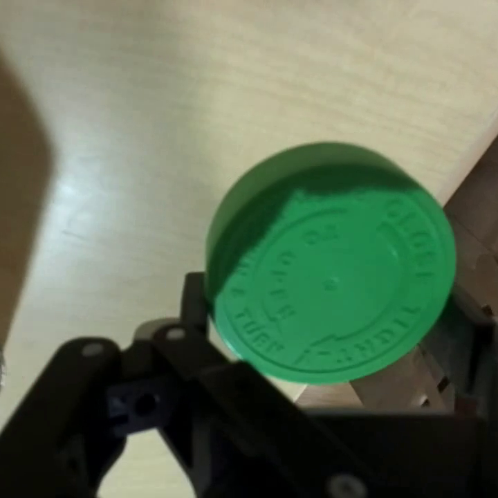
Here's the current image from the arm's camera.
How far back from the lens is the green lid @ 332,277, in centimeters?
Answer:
14.1 centimeters
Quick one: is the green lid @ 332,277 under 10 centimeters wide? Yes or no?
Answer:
yes
